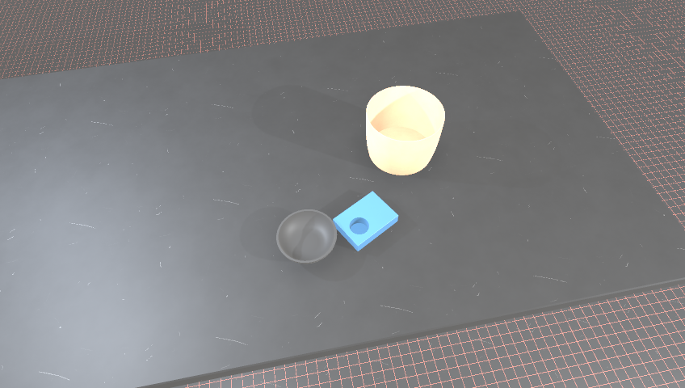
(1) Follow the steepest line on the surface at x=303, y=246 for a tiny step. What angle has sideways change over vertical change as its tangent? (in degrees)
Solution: 90°
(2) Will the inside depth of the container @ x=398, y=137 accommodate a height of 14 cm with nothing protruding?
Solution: no
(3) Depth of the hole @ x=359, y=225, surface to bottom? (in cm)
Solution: 2 cm
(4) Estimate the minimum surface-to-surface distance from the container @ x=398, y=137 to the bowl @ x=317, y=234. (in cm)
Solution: 14 cm
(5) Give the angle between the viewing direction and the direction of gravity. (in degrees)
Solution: 34°
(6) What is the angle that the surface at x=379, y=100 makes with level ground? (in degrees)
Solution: 89°
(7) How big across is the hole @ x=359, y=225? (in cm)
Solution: 3 cm
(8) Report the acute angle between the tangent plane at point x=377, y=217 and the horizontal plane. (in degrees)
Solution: 0°
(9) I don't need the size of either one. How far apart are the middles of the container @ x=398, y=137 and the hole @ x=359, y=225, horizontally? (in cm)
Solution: 19 cm
